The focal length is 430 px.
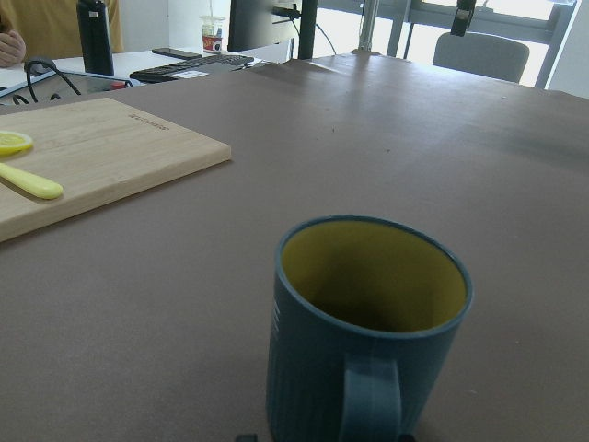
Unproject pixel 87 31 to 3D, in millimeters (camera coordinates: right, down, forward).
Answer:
(-516, -478, 1063)

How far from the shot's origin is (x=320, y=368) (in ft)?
0.52

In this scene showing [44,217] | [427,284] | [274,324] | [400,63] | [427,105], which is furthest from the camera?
[400,63]

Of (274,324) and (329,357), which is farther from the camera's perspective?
(274,324)

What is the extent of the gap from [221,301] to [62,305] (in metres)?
0.10

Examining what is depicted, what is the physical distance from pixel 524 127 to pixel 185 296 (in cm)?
72.1

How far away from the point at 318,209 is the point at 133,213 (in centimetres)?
17.1

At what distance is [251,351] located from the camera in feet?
0.84

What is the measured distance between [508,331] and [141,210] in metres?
0.31

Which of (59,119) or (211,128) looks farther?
(211,128)

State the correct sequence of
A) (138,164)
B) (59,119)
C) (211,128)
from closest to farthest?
(138,164) → (59,119) → (211,128)

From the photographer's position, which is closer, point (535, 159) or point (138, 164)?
point (138, 164)

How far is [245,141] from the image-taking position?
558mm

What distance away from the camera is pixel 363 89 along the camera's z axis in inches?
35.08

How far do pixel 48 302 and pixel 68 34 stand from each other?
149.2 cm

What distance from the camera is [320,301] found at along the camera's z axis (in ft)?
0.74

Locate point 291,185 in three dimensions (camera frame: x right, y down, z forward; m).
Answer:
(-0.004, -0.041, 0.460)

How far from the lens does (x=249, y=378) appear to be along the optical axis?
24.0cm

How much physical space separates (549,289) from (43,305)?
1.226 feet

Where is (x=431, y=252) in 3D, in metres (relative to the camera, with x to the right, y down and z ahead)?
(0.063, 0.014, 0.199)

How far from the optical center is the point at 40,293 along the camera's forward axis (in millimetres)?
279

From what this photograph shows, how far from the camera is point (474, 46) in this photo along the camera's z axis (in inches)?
87.10

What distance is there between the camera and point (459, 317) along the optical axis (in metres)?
0.15
